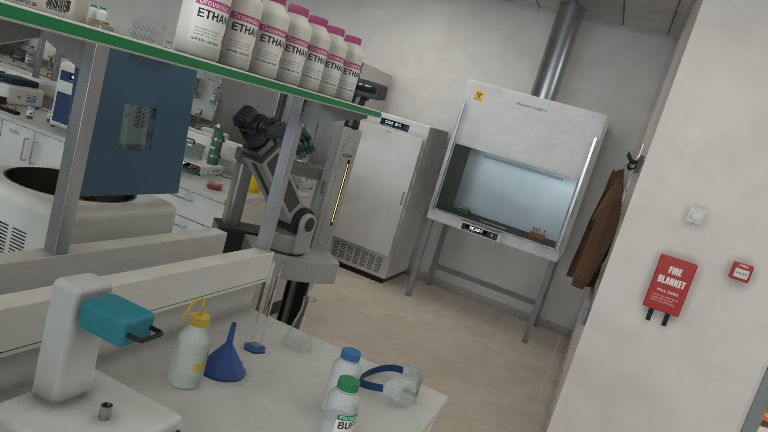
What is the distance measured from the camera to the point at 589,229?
3.719 metres

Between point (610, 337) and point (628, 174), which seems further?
point (628, 174)

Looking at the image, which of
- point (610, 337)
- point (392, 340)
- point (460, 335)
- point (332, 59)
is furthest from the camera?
point (460, 335)

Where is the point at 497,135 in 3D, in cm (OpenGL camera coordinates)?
(100.7, 71.4, -534.7)

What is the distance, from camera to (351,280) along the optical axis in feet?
18.839

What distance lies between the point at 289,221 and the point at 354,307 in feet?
9.423

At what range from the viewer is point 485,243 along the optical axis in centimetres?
622.0

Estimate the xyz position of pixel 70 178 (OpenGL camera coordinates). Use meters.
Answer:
(-0.675, 0.081, -1.297)

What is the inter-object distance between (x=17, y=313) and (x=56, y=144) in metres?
3.125

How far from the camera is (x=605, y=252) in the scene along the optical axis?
3617 millimetres

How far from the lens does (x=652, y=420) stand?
10.578 ft

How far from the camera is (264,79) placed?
1137 mm

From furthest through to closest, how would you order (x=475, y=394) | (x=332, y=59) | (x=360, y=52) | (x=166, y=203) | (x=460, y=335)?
(x=460, y=335) > (x=475, y=394) > (x=166, y=203) > (x=360, y=52) > (x=332, y=59)

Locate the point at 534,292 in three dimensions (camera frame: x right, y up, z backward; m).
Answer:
(1.516, -0.771, -6.070)

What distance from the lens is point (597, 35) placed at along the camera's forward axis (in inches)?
225.49

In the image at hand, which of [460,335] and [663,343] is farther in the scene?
[460,335]

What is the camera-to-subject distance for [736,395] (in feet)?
10.088

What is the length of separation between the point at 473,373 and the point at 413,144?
2.245 metres

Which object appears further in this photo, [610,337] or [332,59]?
[610,337]

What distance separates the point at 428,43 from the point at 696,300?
13.378 feet

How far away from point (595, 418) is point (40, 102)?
437.2cm

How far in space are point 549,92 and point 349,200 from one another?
2.124 meters

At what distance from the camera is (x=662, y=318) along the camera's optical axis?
3.179 meters
